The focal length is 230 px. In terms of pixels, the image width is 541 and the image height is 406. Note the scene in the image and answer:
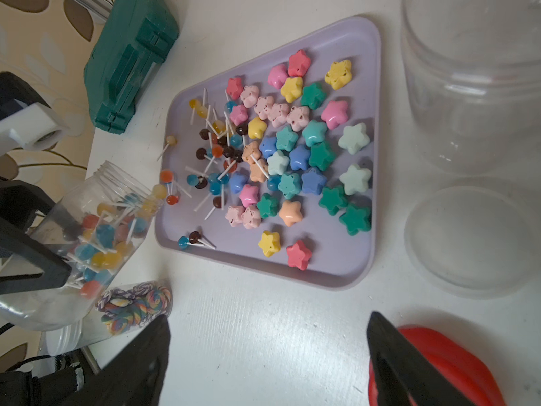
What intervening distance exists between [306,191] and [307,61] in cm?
12.1

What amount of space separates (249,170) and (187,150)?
125 mm

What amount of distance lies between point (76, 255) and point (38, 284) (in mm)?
29

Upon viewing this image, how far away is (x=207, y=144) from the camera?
0.299m

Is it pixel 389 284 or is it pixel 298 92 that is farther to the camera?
pixel 298 92

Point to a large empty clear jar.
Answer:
(495, 87)

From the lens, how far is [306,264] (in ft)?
0.671

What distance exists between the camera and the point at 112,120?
43.2cm

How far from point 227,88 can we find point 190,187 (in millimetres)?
129

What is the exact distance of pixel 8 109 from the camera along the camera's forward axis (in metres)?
0.173

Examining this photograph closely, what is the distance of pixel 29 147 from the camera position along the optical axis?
0.188 metres

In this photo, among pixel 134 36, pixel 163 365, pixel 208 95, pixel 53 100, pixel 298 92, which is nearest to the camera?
pixel 163 365

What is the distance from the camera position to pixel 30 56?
50.6 centimetres

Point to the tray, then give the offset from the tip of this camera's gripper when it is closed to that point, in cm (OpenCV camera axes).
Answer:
(336, 260), offset (5.9, -0.4, 10.1)

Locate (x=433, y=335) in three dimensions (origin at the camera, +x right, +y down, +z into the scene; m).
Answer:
(0.106, 0.081, 0.155)

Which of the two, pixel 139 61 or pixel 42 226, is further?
pixel 139 61

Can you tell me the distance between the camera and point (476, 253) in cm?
15.1

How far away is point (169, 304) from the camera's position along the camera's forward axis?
1.015ft

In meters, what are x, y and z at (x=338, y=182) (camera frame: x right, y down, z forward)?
(0.059, -0.017, 0.200)
